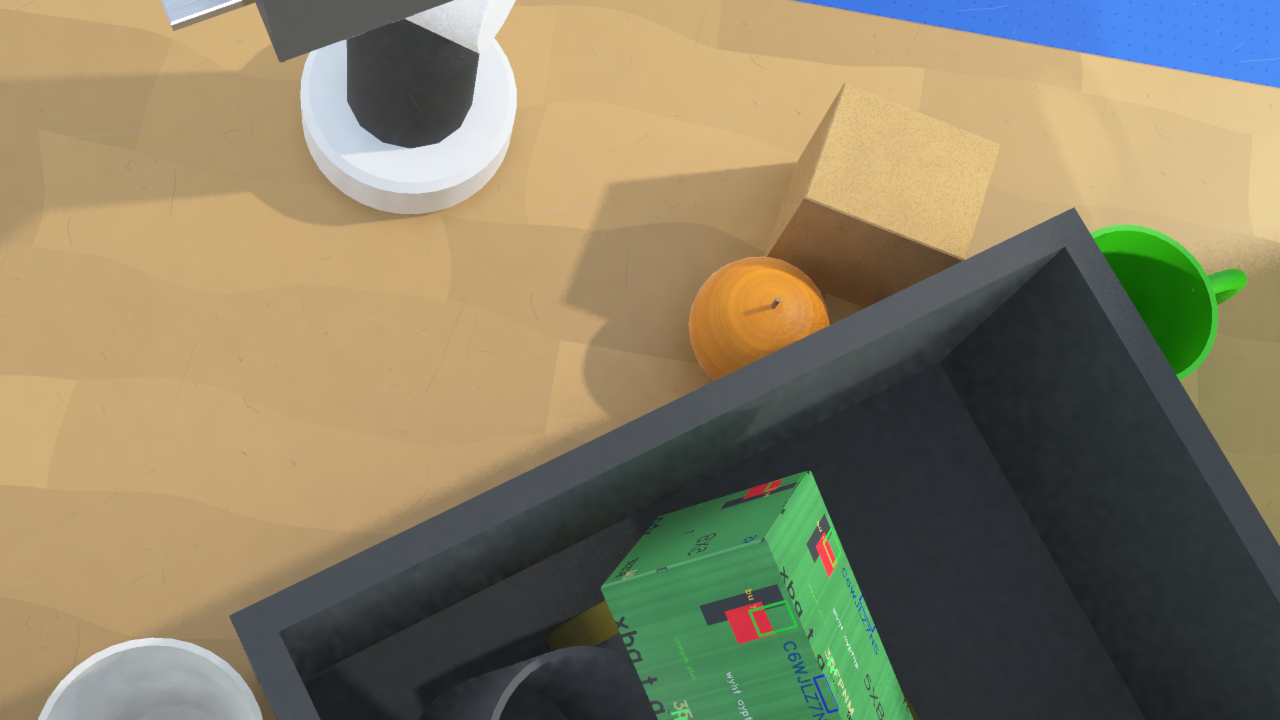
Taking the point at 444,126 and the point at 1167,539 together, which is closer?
the point at 1167,539

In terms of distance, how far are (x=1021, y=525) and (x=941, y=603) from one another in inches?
2.31

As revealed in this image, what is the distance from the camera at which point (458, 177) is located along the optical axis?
848 millimetres

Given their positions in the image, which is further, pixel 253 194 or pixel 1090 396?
pixel 253 194

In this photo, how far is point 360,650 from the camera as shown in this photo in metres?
0.80

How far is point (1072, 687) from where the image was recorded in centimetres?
85.3

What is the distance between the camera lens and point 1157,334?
0.89 m

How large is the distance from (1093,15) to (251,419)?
1.17 m

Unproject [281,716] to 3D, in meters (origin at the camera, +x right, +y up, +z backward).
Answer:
(-0.128, -0.128, -0.631)

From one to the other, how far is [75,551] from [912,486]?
0.40m

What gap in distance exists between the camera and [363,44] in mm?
764

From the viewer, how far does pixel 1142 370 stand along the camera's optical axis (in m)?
0.72

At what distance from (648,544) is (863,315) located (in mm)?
126

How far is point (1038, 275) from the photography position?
764 millimetres

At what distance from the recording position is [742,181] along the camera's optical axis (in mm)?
907

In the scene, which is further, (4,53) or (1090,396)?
(4,53)

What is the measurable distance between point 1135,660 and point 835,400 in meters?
0.19

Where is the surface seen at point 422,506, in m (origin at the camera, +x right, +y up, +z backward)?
(-0.103, -0.069, -0.833)

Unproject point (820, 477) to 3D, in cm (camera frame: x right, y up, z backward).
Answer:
(8.8, -5.8, -86.4)

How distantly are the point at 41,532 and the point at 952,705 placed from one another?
432mm

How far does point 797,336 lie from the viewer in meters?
0.82
